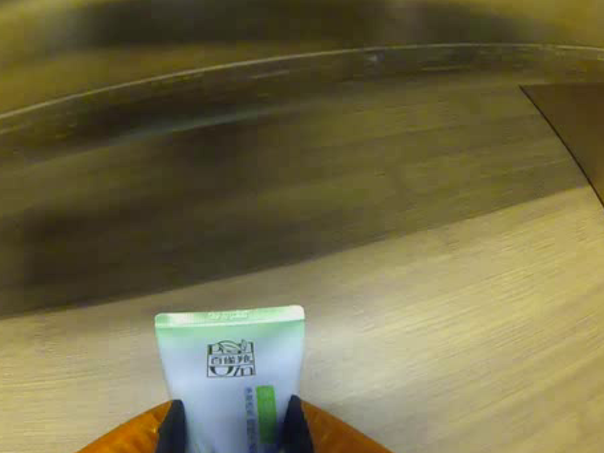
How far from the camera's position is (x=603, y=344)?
0.163m

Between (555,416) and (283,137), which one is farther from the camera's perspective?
(283,137)

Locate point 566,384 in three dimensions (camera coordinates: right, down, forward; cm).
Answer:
(11.8, 7.6, 15.3)

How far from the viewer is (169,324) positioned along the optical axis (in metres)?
0.123

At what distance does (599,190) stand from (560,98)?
65 mm

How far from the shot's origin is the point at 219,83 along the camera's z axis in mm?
70

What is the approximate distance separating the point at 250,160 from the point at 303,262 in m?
0.061

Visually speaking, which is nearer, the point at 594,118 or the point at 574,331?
the point at 574,331

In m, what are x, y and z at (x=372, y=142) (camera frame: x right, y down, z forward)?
(0.035, -0.047, 0.209)

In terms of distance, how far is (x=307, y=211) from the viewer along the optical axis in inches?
7.30

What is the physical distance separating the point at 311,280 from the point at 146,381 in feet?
0.252

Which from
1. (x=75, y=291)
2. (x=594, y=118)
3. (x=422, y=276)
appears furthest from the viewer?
(x=594, y=118)

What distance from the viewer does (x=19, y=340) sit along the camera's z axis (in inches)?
5.51

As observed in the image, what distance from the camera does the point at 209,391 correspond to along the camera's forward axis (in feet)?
0.405

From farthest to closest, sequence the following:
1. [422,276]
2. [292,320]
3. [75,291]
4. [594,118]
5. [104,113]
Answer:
[594,118], [422,276], [75,291], [292,320], [104,113]

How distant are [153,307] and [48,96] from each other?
11.2 cm

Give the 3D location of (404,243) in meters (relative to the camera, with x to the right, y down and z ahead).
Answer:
(0.044, 0.008, 0.182)

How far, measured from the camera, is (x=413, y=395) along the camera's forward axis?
0.491ft

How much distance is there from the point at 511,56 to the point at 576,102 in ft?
0.563

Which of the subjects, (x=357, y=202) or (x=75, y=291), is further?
(x=357, y=202)

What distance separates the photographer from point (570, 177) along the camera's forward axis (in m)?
0.210

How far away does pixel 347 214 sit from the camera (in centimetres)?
18.6

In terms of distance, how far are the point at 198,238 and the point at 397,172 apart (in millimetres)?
98
